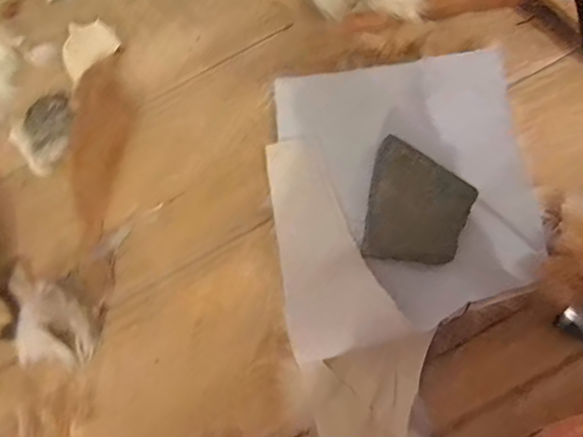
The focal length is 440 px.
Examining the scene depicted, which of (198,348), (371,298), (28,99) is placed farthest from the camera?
(28,99)

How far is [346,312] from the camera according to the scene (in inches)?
17.13

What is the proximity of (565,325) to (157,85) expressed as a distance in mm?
539

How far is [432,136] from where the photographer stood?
0.507m

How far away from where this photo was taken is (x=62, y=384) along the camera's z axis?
476 millimetres

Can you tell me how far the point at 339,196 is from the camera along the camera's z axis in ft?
1.632

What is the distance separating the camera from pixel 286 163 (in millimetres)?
506

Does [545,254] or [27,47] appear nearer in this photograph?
[545,254]

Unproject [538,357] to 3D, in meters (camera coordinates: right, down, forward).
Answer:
(0.246, 0.138, 0.448)

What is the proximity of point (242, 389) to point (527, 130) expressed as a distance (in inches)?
16.47

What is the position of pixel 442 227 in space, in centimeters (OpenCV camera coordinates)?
(15.3, 0.8, 45.0)

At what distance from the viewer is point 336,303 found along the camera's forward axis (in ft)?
1.450

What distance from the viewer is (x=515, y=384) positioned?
1.470ft

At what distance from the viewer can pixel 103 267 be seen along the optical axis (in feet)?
1.657

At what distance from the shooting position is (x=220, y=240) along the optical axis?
50.8 cm

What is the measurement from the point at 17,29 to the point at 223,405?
0.567m

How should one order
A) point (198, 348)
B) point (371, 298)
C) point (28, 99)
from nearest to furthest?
point (371, 298), point (198, 348), point (28, 99)

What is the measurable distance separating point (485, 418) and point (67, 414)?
0.429 meters

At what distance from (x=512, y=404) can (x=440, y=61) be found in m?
0.372

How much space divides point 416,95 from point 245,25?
240mm

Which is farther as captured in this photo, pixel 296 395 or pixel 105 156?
pixel 105 156

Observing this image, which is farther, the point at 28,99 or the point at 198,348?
the point at 28,99

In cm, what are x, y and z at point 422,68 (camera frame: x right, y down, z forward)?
(15.2, -17.5, 51.0)
